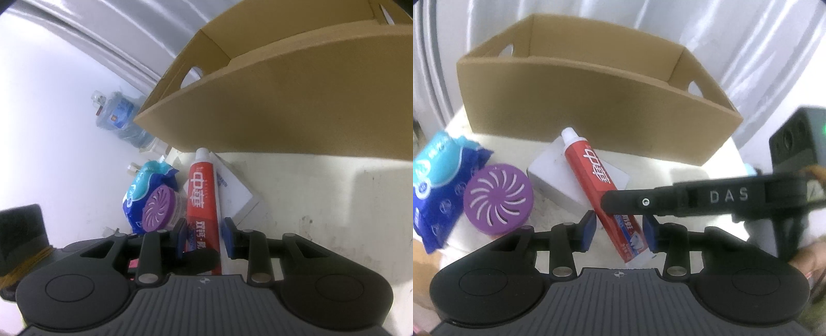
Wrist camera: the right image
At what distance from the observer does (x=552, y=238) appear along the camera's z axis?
8.6 cm

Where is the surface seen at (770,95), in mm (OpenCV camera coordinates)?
(639, -334, 586)

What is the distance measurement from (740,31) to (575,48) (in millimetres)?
521

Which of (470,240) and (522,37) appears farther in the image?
(522,37)

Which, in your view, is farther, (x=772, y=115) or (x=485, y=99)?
(x=772, y=115)

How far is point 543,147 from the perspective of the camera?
25.4 cm

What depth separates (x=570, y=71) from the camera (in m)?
0.170

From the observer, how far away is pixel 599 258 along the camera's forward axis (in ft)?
0.643

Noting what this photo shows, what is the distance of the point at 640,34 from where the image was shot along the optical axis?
0.358 m

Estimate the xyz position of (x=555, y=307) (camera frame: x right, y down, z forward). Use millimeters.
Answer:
(-19, 38, 44)

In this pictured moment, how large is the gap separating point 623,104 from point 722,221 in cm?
23.7

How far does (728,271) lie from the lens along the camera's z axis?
56 millimetres

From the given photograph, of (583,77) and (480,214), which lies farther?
(583,77)

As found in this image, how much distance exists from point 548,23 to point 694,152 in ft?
1.332

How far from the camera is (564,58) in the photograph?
38.9 cm

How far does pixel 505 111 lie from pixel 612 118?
0.448ft

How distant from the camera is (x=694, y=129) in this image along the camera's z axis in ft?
0.791

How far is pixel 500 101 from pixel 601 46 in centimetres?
29.3

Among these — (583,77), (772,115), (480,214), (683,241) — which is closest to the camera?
(683,241)

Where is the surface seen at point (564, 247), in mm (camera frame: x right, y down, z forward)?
(-24, 33, 79)

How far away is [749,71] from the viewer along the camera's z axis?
51.3 centimetres

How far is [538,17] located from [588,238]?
0.455 m

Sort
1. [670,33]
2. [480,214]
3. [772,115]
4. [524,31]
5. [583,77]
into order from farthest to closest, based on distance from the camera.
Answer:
[772,115] > [670,33] > [524,31] > [583,77] > [480,214]
